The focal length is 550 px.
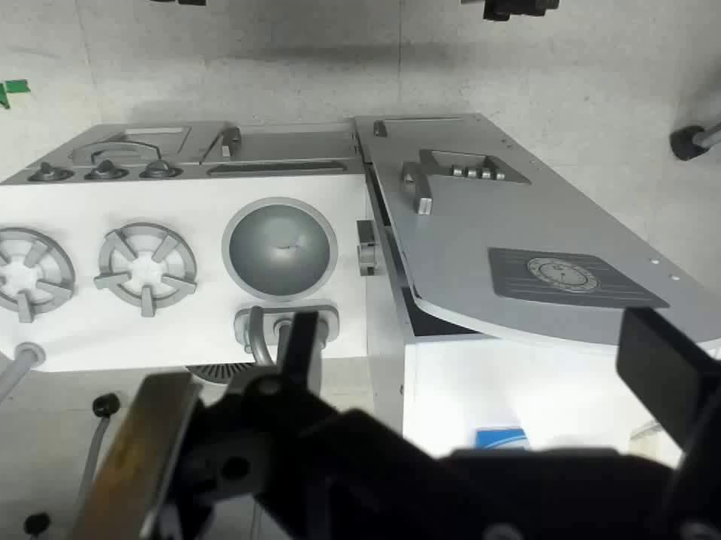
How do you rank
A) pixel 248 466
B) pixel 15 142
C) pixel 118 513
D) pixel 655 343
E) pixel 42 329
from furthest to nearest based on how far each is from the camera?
pixel 15 142
pixel 42 329
pixel 655 343
pixel 248 466
pixel 118 513

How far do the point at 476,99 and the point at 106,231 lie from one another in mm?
798

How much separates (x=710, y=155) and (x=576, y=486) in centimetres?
143.9

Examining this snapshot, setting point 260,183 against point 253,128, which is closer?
point 260,183

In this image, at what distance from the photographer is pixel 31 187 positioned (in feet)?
2.363

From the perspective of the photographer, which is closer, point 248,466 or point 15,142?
point 248,466

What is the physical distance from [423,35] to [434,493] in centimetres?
116.7

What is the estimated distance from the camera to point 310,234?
80.1 cm

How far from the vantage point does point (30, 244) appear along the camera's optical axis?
745 millimetres

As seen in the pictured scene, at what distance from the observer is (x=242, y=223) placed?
0.769 meters

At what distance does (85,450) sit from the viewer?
1.545 meters

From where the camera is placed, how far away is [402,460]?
0.086 m

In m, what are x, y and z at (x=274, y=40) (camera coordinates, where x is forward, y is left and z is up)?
(1.112, 0.172, 0.462)

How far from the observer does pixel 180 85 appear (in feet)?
3.737

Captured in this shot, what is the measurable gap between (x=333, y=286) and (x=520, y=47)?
693mm

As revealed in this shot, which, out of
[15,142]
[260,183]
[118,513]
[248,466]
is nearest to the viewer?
[118,513]

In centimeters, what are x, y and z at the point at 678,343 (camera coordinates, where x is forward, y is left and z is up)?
(13.2, -7.7, -1.8)

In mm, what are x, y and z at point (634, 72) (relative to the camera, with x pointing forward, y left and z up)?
(1169, -587, 425)

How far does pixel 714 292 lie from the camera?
1.424 meters

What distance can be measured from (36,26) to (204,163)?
562mm

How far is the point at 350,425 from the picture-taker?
9.4cm

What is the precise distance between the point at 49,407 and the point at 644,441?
148.3cm

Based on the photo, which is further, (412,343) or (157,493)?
(412,343)
